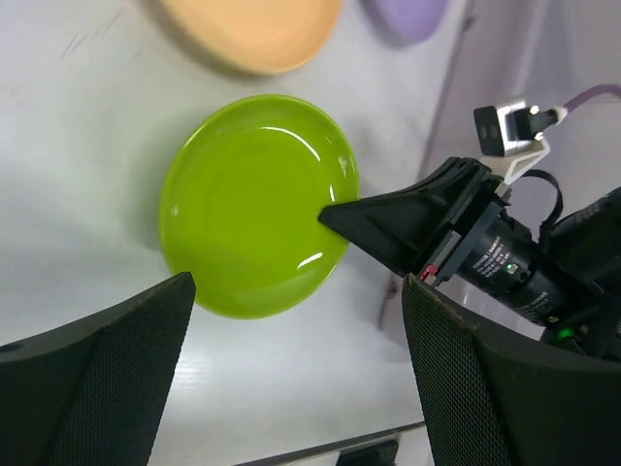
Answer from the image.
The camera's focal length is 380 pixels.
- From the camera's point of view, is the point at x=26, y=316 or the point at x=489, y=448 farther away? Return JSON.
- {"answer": "point at x=26, y=316"}
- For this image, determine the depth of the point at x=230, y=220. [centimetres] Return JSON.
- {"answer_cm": 25}
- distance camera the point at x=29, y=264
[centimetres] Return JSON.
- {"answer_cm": 21}
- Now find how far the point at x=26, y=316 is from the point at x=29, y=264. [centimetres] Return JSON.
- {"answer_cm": 3}
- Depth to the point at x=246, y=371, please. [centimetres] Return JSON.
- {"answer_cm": 35}
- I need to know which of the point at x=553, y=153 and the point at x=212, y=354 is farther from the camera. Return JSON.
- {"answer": "point at x=553, y=153"}
